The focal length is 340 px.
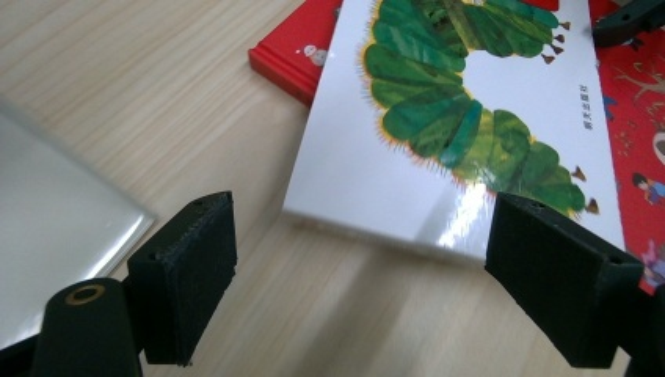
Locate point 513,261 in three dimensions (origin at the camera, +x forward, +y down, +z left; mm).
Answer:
(84, 18, -45)

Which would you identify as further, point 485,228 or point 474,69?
point 474,69

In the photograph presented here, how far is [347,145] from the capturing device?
0.448 feet

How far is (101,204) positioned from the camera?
5.17 inches

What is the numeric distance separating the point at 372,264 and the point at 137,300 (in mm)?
92

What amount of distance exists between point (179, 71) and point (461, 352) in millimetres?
172

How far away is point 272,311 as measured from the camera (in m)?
0.127

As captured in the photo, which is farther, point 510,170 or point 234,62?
point 234,62

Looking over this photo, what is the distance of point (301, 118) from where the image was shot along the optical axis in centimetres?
15.9

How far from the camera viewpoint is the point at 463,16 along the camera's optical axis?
0.552 ft

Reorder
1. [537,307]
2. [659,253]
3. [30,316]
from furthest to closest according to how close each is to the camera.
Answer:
1. [659,253]
2. [30,316]
3. [537,307]

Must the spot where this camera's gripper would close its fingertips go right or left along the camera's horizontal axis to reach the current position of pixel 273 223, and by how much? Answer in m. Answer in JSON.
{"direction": "left", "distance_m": 0.034}

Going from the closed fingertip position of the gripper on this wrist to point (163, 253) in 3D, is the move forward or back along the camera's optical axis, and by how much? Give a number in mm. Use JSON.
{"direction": "back", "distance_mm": 49}

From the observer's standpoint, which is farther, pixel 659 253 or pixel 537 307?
pixel 659 253

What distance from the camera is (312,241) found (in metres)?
0.138

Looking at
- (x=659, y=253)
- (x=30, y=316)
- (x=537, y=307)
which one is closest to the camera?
(x=537, y=307)

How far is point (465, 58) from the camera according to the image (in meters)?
0.158

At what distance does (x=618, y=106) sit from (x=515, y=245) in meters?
0.147

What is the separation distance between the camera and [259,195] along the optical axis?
0.142 metres

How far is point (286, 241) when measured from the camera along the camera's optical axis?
0.450ft

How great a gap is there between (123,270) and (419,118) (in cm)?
13.0

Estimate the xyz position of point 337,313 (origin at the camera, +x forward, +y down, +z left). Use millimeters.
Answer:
(130, 48, -3)

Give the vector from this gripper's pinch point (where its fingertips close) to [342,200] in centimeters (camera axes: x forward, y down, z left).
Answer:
(1.6, -0.2, 0.6)

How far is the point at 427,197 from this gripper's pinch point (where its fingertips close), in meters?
0.033

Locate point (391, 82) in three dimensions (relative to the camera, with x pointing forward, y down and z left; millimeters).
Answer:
(149, -46, -26)

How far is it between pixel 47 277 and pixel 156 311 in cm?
8.8

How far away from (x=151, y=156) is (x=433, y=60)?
0.132 m
